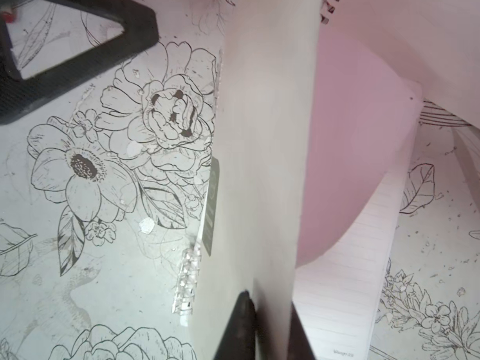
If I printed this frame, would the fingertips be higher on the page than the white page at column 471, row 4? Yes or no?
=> No
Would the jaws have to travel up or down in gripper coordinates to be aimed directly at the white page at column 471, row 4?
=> Up
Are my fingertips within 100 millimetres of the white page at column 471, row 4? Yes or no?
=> No
